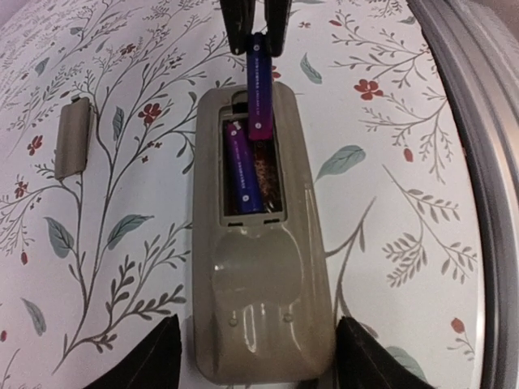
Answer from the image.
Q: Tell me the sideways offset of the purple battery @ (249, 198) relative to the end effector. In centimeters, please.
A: Left by 0.4 cm
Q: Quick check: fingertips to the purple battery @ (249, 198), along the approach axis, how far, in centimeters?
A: Approx. 3.3 cm
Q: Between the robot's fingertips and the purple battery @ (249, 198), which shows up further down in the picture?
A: The robot's fingertips
